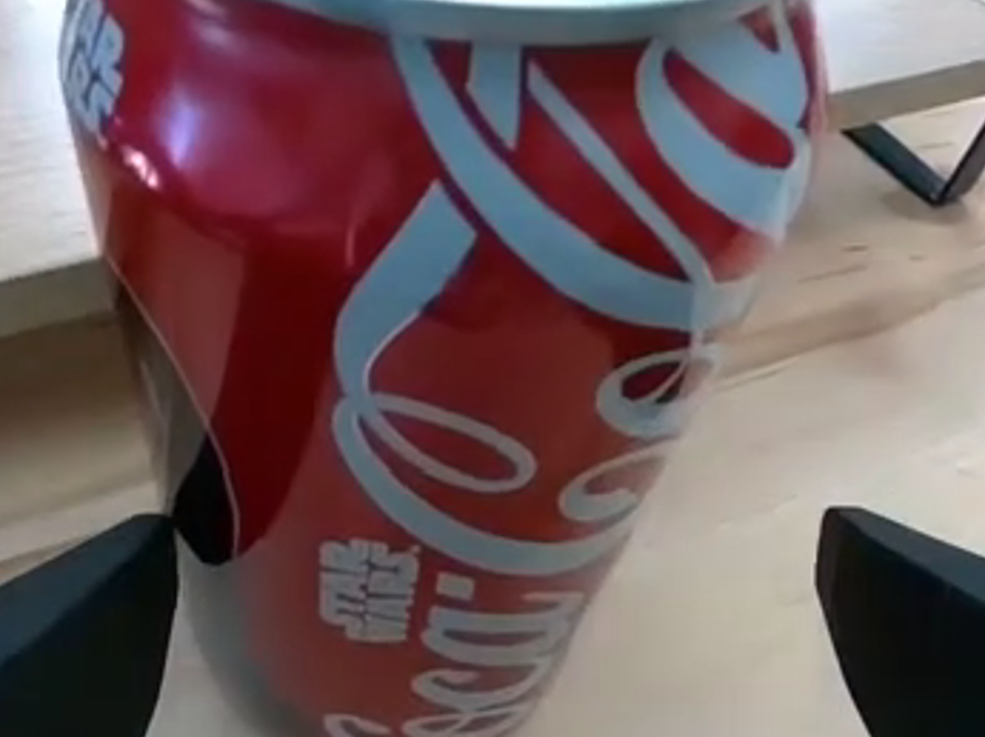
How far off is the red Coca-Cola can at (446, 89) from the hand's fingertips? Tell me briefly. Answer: 0.059 metres.
